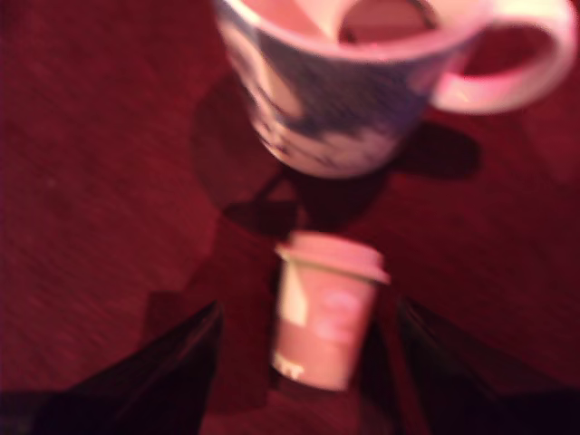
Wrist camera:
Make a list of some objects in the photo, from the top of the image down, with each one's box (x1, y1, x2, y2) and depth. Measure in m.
blue and white mug: [213, 0, 577, 179], 0.114 m
miniature paper coffee cup: [272, 232, 389, 391], 0.125 m

